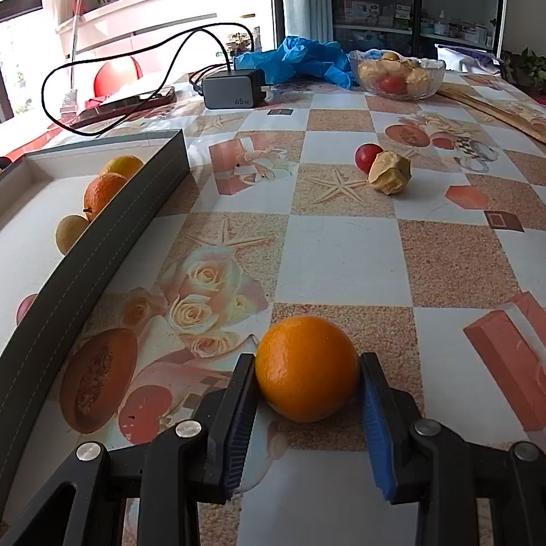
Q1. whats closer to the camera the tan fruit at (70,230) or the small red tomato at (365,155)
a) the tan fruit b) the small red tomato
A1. a)

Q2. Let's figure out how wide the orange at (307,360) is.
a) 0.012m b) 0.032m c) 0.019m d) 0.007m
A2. b)

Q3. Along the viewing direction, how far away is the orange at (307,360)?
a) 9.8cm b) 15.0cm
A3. a)

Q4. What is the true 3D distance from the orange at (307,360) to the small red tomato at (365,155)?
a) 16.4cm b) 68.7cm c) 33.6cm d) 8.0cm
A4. a)

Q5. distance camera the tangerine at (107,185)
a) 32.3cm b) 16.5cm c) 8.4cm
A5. b)

